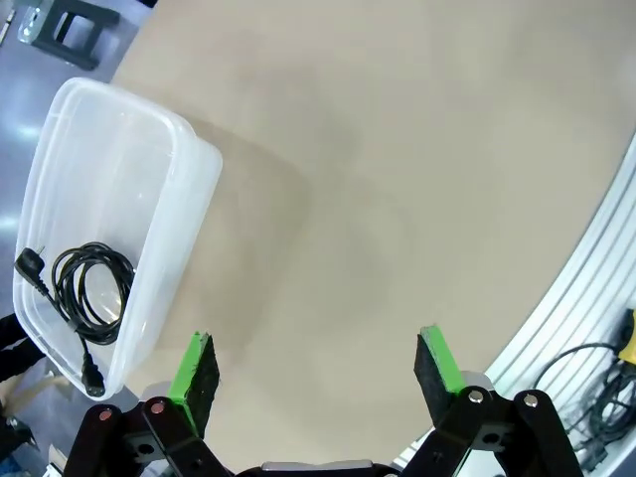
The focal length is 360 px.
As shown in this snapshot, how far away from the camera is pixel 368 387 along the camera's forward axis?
38.6 centimetres

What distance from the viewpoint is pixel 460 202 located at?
1.110ft

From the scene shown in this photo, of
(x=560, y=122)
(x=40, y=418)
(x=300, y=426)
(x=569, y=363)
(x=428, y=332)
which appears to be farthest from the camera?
(x=40, y=418)

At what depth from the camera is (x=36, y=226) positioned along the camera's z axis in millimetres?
354

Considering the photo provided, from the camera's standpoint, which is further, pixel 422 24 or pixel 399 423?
pixel 399 423

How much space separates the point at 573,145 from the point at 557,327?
29.6 centimetres

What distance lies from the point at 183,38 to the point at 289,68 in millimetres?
156

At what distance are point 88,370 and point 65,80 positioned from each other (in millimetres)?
1930

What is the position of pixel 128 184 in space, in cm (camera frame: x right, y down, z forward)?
(-23.8, -7.7, 41.0)

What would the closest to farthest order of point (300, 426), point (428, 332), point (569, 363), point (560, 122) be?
point (428, 332), point (560, 122), point (300, 426), point (569, 363)

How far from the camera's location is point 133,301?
30.7 cm

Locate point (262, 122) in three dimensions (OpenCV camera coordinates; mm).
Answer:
(-58, -132, 372)

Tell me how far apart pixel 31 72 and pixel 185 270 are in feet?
7.522

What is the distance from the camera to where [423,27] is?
0.320 m

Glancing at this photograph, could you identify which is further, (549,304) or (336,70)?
(549,304)

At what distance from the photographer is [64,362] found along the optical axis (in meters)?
0.355

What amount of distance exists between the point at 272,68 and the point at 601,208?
50.1 cm

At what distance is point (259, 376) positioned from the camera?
0.414 meters

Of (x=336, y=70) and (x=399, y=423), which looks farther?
(x=399, y=423)

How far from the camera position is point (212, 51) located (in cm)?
37.4

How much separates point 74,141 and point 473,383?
0.454 m

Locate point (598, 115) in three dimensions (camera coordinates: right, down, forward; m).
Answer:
(0.308, -0.141, 0.288)

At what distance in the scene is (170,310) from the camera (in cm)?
43.0
